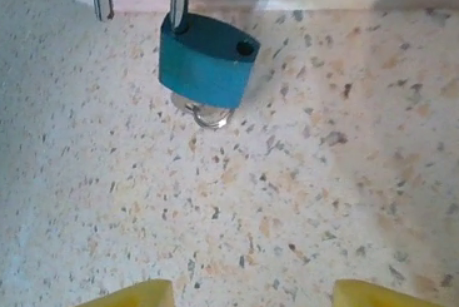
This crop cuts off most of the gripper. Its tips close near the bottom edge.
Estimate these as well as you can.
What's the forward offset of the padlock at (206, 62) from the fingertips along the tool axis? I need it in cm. Close to 4.7 cm.
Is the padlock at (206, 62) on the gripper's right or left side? Left!
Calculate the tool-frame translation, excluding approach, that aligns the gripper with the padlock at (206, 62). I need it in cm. Shift 1.1 cm left and 3.2 cm up.
